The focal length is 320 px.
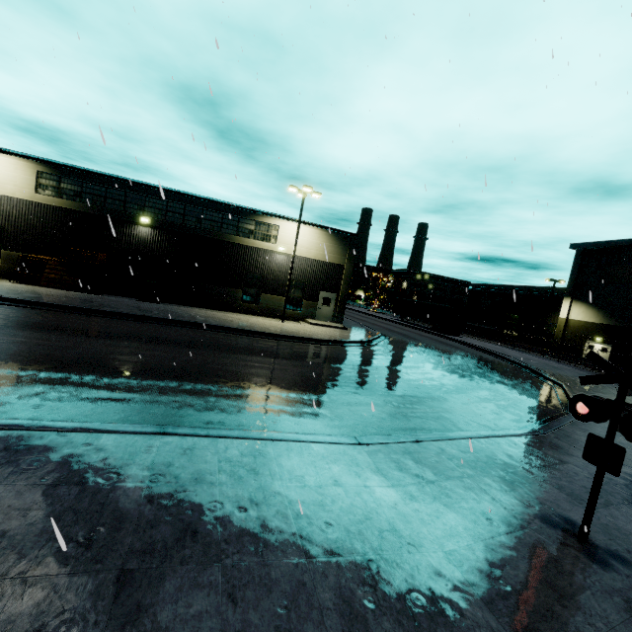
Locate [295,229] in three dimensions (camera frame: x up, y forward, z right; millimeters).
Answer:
(6917, 25297, -1621)

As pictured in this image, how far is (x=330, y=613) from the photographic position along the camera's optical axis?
2.90 metres

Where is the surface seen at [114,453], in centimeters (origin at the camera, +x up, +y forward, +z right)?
(-200, 458, -293)

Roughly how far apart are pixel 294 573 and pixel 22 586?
2347 mm

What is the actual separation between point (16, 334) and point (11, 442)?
25.6ft

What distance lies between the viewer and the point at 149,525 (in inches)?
136

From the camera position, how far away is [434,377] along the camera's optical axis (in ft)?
49.6

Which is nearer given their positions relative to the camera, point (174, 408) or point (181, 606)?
point (181, 606)

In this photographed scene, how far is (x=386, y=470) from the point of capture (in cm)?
555

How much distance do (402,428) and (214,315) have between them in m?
14.9

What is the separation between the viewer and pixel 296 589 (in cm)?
307

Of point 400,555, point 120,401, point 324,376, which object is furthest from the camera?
point 324,376

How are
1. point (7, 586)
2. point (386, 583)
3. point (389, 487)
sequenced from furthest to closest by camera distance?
point (389, 487), point (386, 583), point (7, 586)

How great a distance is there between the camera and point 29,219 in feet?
68.2

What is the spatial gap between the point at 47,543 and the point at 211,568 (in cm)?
159

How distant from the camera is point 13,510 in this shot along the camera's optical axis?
3.35 metres

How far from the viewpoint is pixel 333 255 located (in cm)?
2638

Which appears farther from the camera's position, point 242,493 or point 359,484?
point 359,484

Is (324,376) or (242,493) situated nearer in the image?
(242,493)

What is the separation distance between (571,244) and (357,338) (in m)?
42.8

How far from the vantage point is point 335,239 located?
26.2 m

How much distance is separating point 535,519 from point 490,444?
275 cm

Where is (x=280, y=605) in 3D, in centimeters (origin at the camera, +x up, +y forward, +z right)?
(-264, 288, -32)
